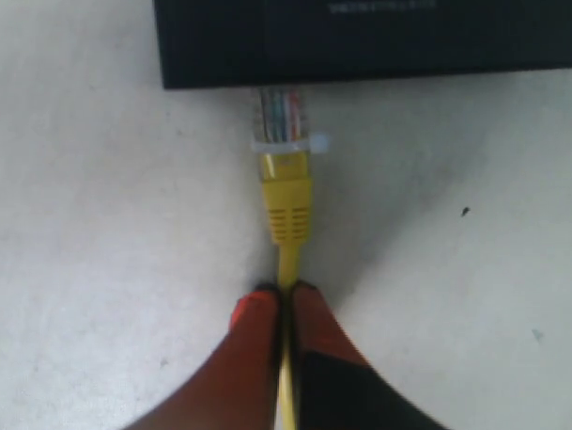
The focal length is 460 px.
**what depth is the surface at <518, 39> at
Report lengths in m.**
It's about 0.081 metres away.

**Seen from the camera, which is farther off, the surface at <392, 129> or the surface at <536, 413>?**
The surface at <536, 413> is deeper.

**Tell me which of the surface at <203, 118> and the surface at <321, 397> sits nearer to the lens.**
Closer: the surface at <321, 397>

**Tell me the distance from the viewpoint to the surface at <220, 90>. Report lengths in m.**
About 0.104 metres.

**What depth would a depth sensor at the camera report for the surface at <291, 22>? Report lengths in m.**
Maybe 0.082 metres.

